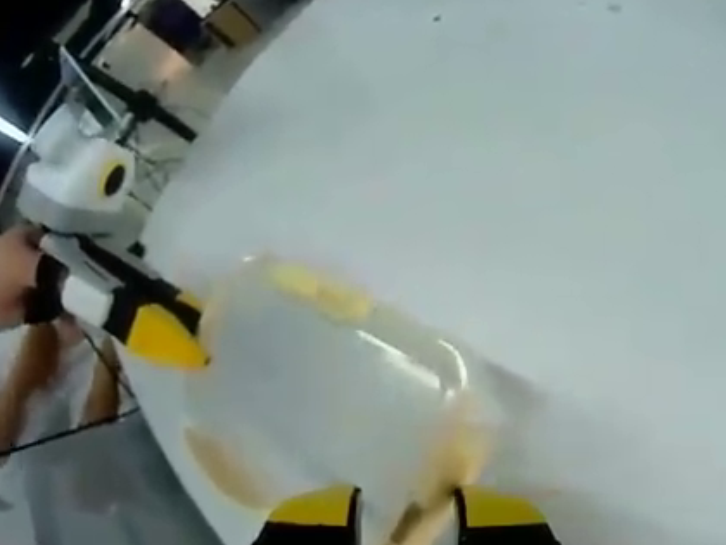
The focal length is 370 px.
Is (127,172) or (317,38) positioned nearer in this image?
(127,172)

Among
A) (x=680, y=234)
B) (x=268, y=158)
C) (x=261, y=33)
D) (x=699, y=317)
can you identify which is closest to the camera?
(x=699, y=317)

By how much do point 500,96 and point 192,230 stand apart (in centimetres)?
41.2

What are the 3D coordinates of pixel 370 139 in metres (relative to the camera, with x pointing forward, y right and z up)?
(0.323, 0.005, 0.123)

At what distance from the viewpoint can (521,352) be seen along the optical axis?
0.18m

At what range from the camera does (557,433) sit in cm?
15.0

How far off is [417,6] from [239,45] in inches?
178.02

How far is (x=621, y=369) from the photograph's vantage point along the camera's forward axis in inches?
5.65

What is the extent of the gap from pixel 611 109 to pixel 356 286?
0.23 metres

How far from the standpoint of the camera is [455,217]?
23.6 centimetres

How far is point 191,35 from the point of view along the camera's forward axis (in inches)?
161.86

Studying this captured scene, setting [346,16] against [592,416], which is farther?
[346,16]

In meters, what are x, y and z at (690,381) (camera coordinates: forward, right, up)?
(0.119, 0.158, -0.048)

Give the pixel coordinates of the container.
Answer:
(329, 384)

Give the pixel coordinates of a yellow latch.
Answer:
(410, 533)

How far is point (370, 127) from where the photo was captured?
0.33 meters

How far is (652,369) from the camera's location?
134mm

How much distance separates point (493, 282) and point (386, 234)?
0.09 metres

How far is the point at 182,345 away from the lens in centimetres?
17.9
